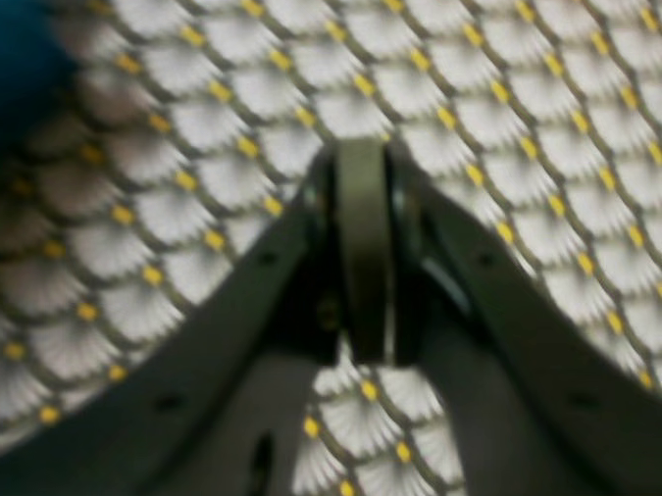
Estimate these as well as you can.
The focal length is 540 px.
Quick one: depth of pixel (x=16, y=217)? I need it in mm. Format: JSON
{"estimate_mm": 218}

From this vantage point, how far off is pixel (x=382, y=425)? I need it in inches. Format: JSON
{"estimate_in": 8.7}

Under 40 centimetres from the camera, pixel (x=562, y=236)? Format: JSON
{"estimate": true}

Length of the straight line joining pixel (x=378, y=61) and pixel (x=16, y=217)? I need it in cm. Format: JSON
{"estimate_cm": 15.6}

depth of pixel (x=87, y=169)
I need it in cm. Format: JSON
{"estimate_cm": 22.0}

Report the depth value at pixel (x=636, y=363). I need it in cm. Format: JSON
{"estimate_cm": 22.0}

